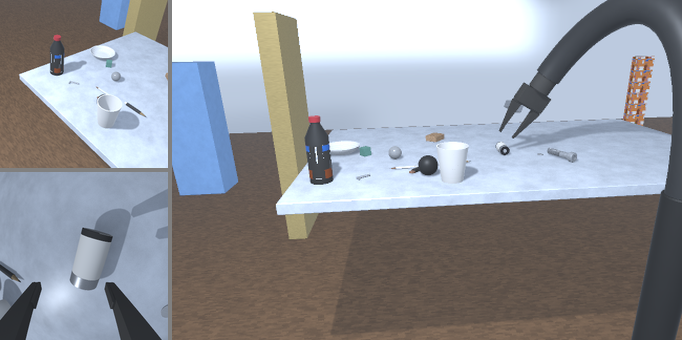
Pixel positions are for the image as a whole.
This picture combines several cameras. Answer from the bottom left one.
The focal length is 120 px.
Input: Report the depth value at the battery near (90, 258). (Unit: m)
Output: About 0.113 metres.
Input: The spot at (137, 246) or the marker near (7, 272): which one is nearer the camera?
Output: The spot at (137, 246).
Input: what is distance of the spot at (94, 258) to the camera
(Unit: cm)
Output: About 11.3 centimetres.
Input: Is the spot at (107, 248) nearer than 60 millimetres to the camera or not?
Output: No.
